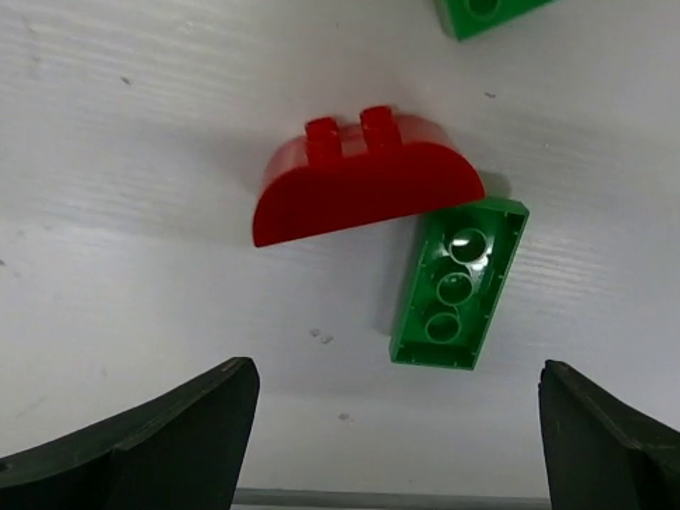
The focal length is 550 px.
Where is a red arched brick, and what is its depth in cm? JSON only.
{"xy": [364, 183], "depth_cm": 14.2}
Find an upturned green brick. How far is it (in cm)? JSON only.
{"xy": [460, 281], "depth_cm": 18.8}
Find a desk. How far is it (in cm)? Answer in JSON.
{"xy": [128, 97], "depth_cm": 15.1}
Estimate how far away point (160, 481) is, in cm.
9.8
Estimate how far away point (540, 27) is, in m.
0.157
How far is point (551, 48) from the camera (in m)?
0.160
